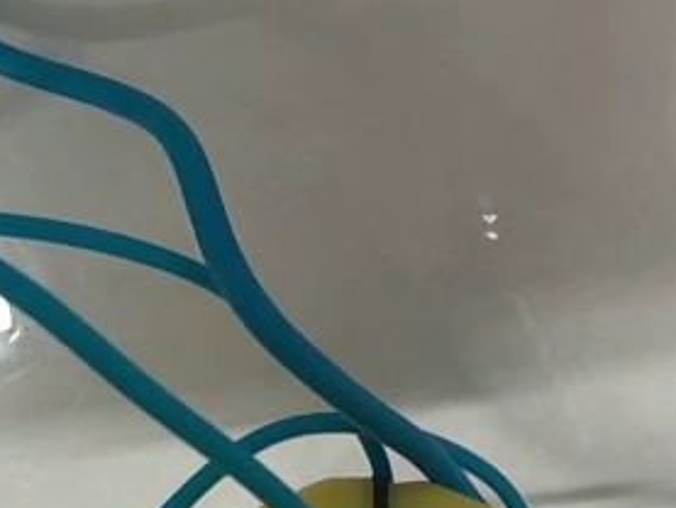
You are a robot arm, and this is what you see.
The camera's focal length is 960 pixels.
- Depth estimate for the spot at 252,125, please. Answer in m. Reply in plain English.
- The spot at 252,125 appears at a camera distance of 0.098 m.
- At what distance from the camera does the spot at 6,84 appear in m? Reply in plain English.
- The distance from the camera to the spot at 6,84 comes out to 0.094 m.
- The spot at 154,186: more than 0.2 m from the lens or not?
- no
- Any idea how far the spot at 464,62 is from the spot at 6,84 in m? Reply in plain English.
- Measured point to point, the spot at 464,62 and the spot at 6,84 are 0.046 m apart.
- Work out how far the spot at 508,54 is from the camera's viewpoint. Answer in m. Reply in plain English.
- The camera sees the spot at 508,54 at a depth of 0.098 m.
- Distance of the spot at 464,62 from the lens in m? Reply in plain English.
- Relative to the camera, the spot at 464,62 sits at a depth of 0.098 m.
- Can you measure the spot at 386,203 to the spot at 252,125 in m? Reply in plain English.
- The segment joining the spot at 386,203 and the spot at 252,125 has a length of 0.017 m.
